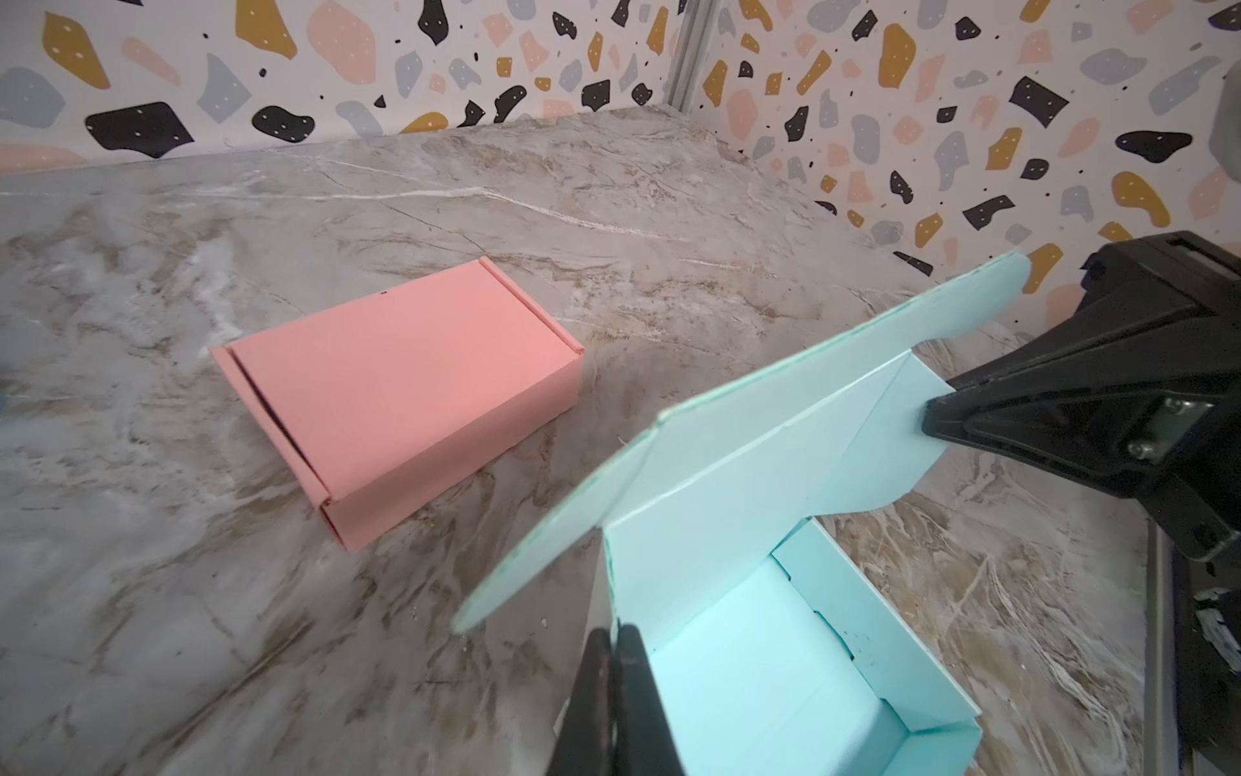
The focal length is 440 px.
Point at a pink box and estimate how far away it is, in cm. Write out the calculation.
Location: (394, 389)
Opposite edges: (280, 453), (521, 290)
Span in pixels = sqrt((521 - 280)^2 + (453 - 290)^2) = 291 px
True span: about 15.3 cm
Depth = focal length * true span / span in pixels = 440 * 15.3 / 291 = 23.1 cm
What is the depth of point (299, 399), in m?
0.201
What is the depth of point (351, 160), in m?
0.395
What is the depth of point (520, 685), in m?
0.192
